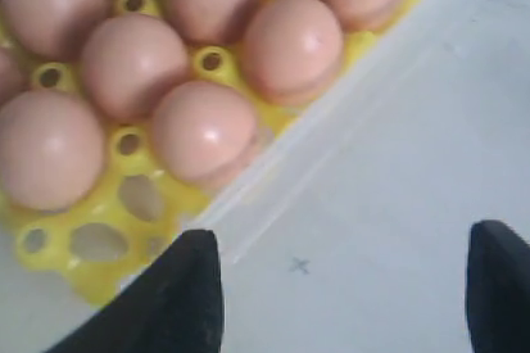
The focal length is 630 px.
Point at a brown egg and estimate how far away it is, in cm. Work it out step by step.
Pixel: (46, 139)
Opposite edges: (45, 90), (45, 209)
Apparent size = 209 - 90 = 119 px
Actual size ~ 4.6 cm
Distance from the camera = focal length * actual size / apparent size = 630 * 4.6 / 119 = 24.4 cm
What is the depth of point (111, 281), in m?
0.253
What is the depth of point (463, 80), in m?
0.323
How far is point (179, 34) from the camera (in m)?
0.282
